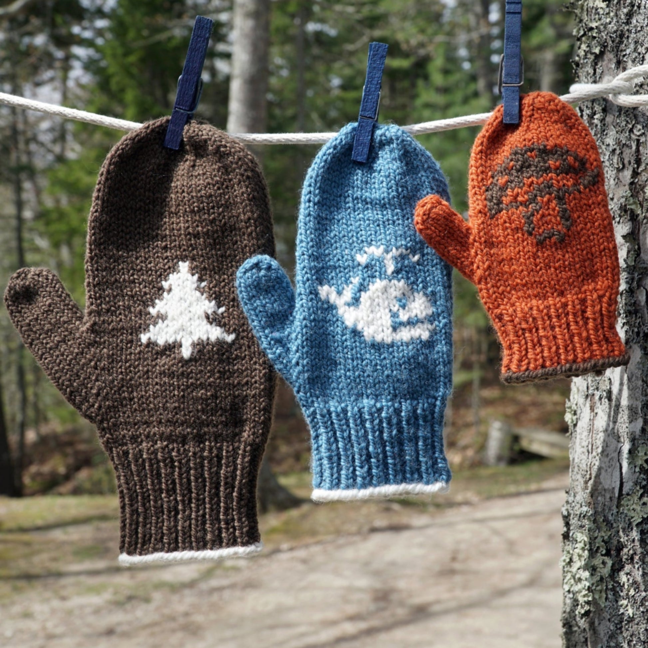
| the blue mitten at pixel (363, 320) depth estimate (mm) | 577 |
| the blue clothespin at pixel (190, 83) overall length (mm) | 83 |
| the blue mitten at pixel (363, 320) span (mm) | 223 |
